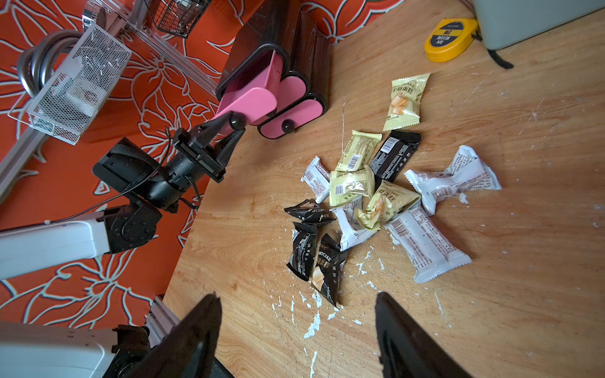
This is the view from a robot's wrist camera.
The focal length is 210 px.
Teleop check — nudging the hand 5 inches forward, would it still be short of the black cookie packet at [299, 264]? Return a boolean. True
